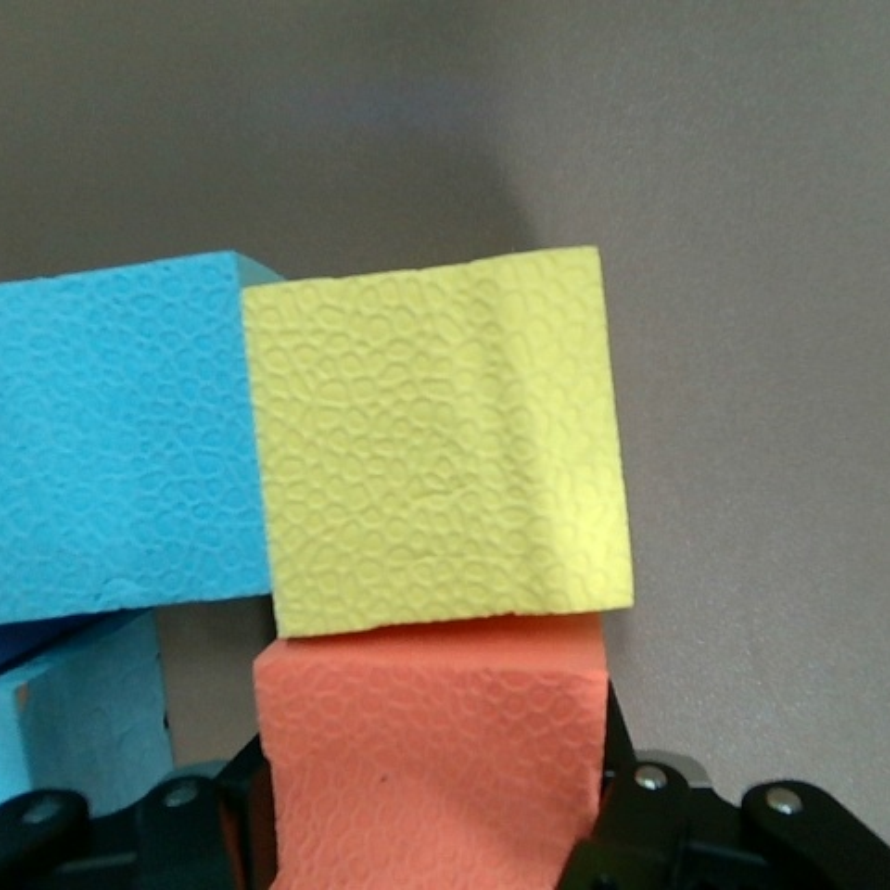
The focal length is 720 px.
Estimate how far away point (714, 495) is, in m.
0.18
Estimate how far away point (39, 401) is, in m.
0.12
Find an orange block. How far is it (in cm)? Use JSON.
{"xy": [436, 750], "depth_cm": 11.5}
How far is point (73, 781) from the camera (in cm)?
14.0
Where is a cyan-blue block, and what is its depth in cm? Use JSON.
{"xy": [91, 416], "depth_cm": 11.9}
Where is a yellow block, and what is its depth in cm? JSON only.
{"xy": [436, 412], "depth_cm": 11.7}
